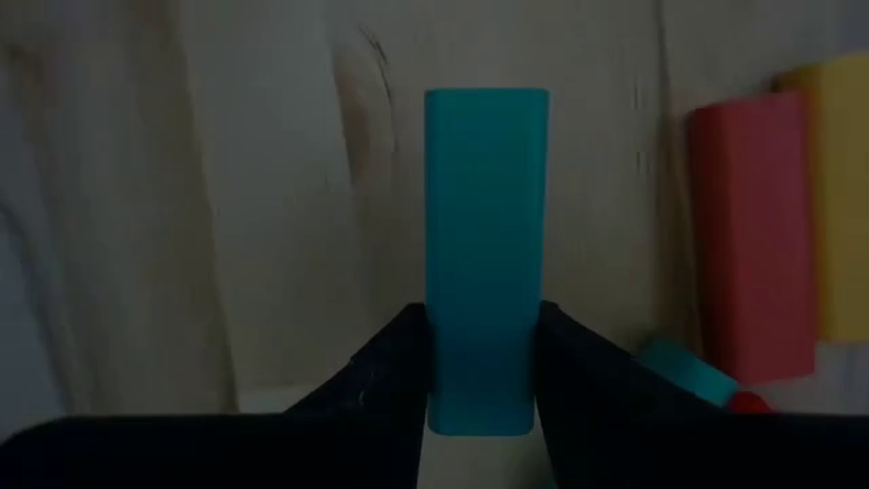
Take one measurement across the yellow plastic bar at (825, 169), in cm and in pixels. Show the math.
True size ≈ 7.4 cm
Edges: (825, 61), (825, 340)
Apparent size = 340 − 61 = 279 px
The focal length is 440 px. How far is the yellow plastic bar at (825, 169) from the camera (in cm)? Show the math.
Distance = focal length × true size / apparent size = 440 × 7.4 / 279 = 11.7 cm
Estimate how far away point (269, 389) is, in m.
0.14
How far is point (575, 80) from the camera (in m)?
0.13
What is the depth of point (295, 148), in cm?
12.9
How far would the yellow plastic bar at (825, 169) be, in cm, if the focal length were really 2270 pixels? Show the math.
Distance = focal length × true size / apparent size = 2270 × 7.4 / 279 = 60.2 cm
